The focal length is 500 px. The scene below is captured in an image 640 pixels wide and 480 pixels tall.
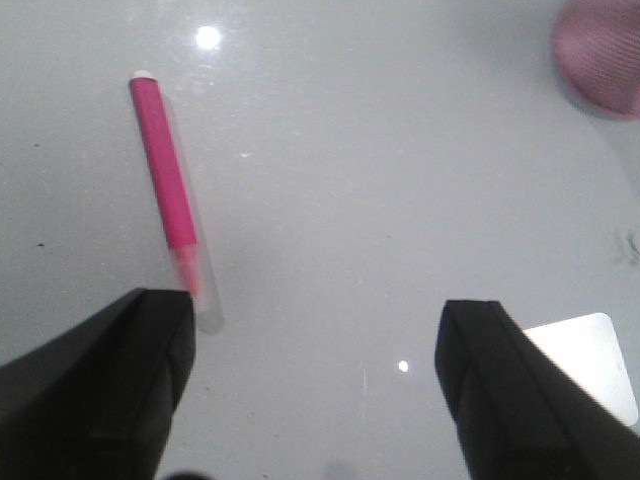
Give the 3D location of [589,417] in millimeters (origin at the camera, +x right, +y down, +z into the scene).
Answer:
(40, 26, 75)

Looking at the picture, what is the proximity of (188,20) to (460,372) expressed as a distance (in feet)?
0.86

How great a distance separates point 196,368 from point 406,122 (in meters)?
0.17

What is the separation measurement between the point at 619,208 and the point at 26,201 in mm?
321

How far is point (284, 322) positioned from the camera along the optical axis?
26.6 centimetres

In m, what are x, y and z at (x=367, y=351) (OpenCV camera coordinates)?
(0.025, 0.059, 0.264)

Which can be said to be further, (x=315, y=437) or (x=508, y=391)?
(x=315, y=437)

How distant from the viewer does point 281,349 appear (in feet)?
0.87

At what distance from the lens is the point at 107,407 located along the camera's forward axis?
7.7 cm

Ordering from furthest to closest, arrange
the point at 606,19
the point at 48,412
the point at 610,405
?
1. the point at 610,405
2. the point at 606,19
3. the point at 48,412

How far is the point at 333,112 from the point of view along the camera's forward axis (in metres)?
0.28

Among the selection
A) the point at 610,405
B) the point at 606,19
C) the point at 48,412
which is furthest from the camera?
the point at 610,405

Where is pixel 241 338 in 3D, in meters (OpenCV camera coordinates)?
(-0.042, 0.052, 0.266)

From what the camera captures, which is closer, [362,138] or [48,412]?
[48,412]

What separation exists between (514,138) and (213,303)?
187 millimetres

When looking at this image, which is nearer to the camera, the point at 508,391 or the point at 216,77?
the point at 508,391

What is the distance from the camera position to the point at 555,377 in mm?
84

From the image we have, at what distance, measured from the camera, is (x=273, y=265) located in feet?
0.88

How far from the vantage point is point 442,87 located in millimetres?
275

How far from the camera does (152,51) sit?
0.28 meters

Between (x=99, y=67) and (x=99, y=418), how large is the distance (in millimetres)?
259

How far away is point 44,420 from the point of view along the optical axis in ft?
0.23

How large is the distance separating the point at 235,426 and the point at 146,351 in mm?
190
